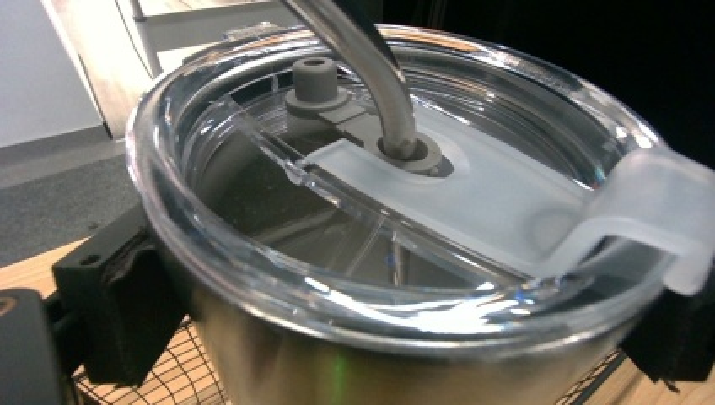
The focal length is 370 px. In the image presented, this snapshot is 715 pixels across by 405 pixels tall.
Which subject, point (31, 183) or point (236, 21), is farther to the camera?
point (236, 21)

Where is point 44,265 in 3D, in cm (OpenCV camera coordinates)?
(-26.8, 5.5, 31.2)

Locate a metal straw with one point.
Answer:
[371,76]

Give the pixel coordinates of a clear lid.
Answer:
(473, 193)

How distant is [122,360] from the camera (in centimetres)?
6.8

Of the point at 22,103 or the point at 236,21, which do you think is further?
the point at 236,21

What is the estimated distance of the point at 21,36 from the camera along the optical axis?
1163 millimetres

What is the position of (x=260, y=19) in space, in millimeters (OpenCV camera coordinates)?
(-442, -848, 1689)

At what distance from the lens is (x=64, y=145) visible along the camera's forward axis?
1382mm

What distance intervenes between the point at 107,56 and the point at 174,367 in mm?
2341

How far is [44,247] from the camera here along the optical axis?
41.42 inches

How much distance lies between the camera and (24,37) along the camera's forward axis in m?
1.168

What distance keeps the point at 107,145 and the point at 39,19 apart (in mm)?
447

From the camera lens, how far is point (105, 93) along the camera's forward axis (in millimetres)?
1713

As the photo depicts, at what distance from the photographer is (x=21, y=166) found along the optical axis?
1302 mm

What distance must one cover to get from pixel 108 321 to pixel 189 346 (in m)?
0.233

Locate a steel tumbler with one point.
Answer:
(354, 338)

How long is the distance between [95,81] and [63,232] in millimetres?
1054

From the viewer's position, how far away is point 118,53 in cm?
204.7
